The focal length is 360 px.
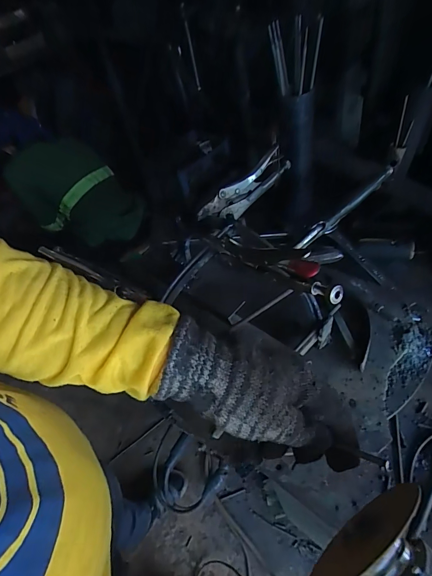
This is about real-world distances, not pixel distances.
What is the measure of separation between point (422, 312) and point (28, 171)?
1.523 m

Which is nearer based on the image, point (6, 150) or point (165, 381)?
point (165, 381)

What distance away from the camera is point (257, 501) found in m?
1.061

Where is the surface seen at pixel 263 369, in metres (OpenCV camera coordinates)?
(0.035, 0.061, 0.268)

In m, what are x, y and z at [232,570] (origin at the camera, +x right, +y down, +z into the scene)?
(0.044, 0.753, 0.961)

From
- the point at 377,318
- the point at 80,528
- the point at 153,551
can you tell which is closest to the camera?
the point at 80,528

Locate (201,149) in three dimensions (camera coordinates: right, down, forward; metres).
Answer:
(-0.082, -0.776, 2.021)

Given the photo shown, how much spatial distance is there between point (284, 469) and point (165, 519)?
0.641 metres

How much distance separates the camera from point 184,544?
1.031 m

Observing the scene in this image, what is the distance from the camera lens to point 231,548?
1.002 m

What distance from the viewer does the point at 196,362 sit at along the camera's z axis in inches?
10.45

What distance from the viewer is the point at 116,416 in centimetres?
129.5

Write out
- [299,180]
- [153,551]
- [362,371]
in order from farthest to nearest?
1. [153,551]
2. [299,180]
3. [362,371]

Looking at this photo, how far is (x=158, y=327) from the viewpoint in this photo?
0.268m

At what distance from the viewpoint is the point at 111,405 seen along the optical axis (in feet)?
4.280

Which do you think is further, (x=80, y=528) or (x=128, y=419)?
(x=128, y=419)

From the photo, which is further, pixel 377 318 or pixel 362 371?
pixel 377 318

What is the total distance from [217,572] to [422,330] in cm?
91.2

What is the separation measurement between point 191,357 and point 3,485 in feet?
0.460

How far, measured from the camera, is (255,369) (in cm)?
26.6

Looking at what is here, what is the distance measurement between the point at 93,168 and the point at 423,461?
1.390m

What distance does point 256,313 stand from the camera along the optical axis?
14.96 inches

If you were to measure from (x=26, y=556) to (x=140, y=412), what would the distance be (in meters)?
1.134
